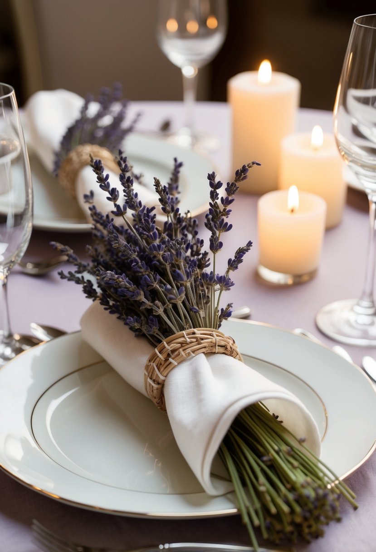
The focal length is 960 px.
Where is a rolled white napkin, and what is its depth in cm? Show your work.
Location: (197, 393)
Endpoints: (82, 330), (319, 454)
Apparent size = sqrt((319 - 82)^2 + (454 - 330)^2) = 267 px
True size ≈ 17.0 cm
Depth = focal length * true size / apparent size = 960 * 17.0 / 267 = 61.1 cm
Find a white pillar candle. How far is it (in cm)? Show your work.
Location: (261, 122)
Endpoints: (255, 193), (266, 65)
Apparent size = sqrt((266 - 255)^2 + (193 - 65)^2) = 128 px
True size ≈ 14.1 cm
Depth = focal length * true size / apparent size = 960 * 14.1 / 128 = 105.8 cm
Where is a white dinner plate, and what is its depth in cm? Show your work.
Location: (142, 163)
Endpoints: (0, 209), (212, 164)
Apparent size = sqrt((212 - 0)^2 + (209 - 164)^2) = 217 px
True size ≈ 23.6 cm
Depth = focal length * true size / apparent size = 960 * 23.6 / 217 = 104.4 cm
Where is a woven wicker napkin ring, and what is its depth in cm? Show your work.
Location: (181, 353)
Endpoints: (144, 380), (223, 333)
Apparent size = sqrt((223 - 144)^2 + (380 - 333)^2) = 92 px
True size ≈ 6.1 cm
Depth = focal length * true size / apparent size = 960 * 6.1 / 92 = 63.7 cm
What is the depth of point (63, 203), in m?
1.023
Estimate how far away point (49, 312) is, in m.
0.824
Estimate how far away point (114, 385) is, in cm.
69.9
